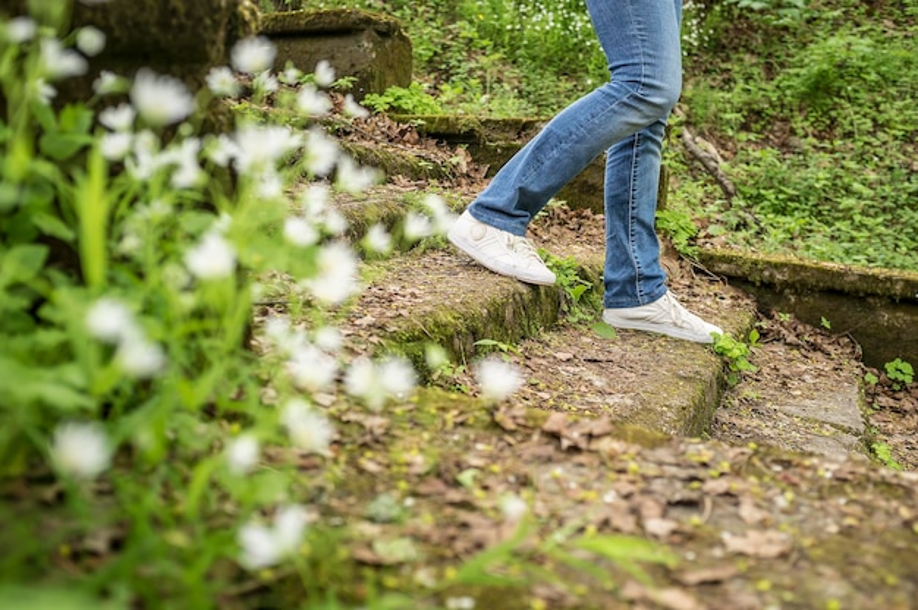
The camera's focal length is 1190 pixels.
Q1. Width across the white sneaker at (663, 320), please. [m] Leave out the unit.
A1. 0.088

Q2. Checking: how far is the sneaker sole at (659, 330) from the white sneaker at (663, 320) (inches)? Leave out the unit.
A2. 1.2

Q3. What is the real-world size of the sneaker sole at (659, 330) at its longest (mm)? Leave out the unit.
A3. 238

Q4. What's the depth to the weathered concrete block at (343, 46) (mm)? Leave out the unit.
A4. 3736

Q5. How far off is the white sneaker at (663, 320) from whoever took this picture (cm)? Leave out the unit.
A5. 251.7

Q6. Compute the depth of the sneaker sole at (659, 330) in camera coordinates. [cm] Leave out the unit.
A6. 253.6

